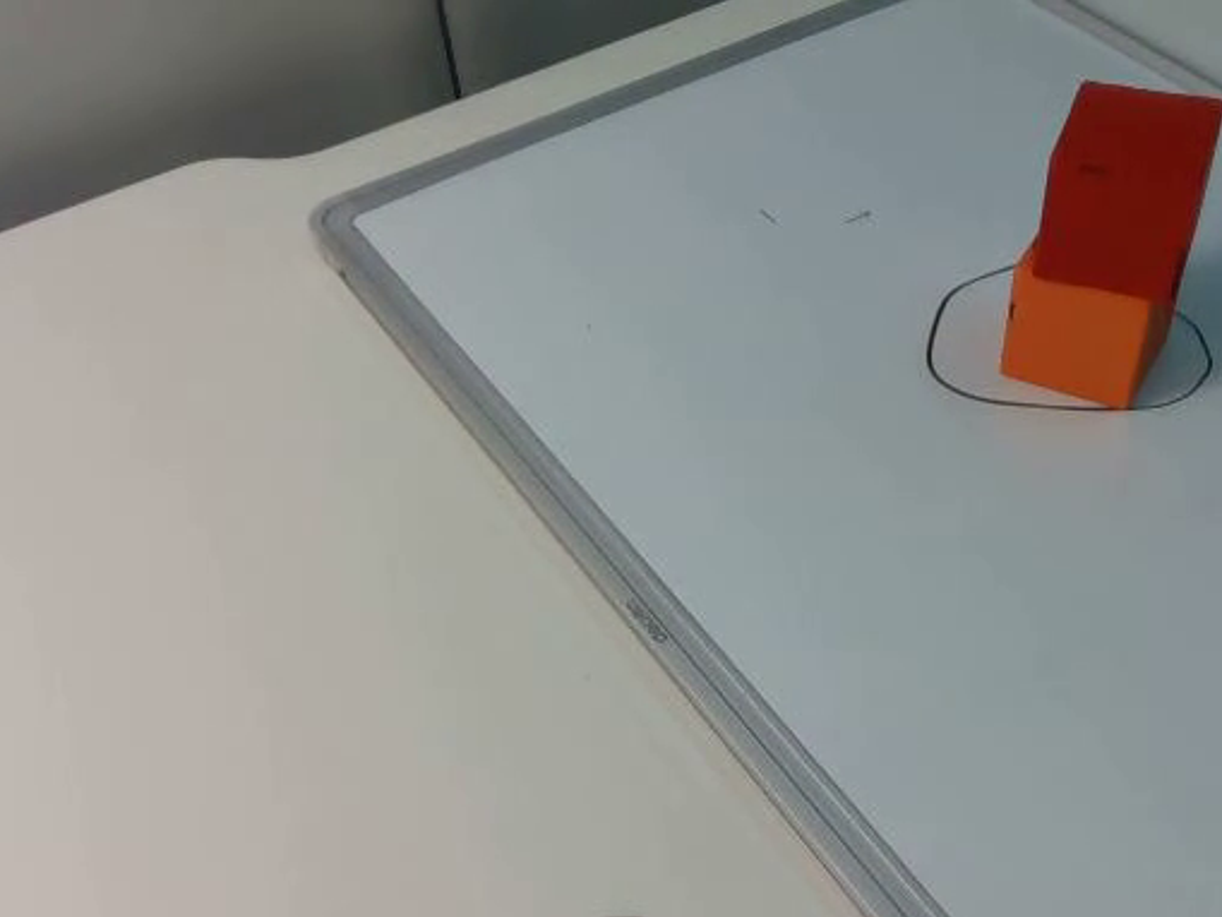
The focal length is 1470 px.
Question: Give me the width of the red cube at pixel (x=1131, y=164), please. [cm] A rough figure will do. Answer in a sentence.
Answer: I'd say 5 cm.

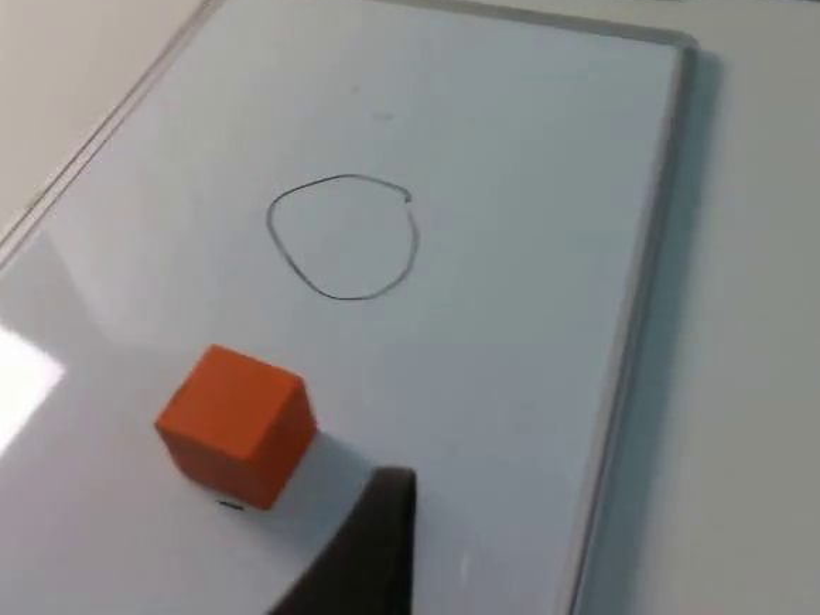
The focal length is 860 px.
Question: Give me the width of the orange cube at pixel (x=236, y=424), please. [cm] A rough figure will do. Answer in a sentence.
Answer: I'd say 7 cm.

